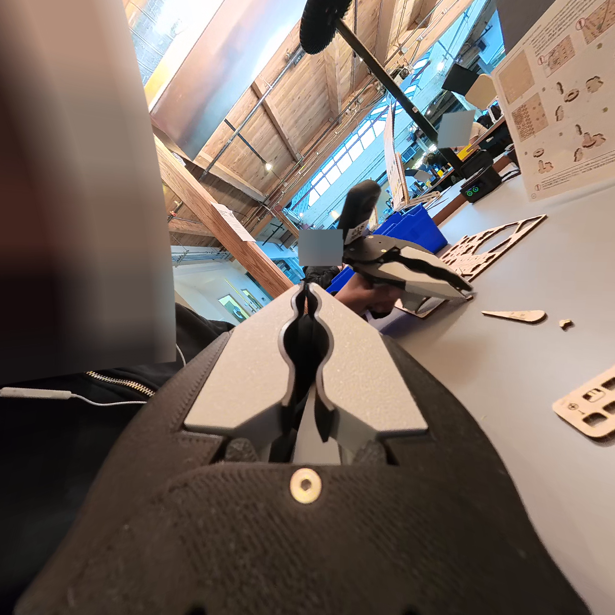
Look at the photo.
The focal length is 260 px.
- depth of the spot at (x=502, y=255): 31.2 cm
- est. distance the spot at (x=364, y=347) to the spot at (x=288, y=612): 6.4 cm
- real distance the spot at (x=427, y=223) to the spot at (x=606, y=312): 42.6 cm
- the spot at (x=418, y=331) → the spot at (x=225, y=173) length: 462.6 cm
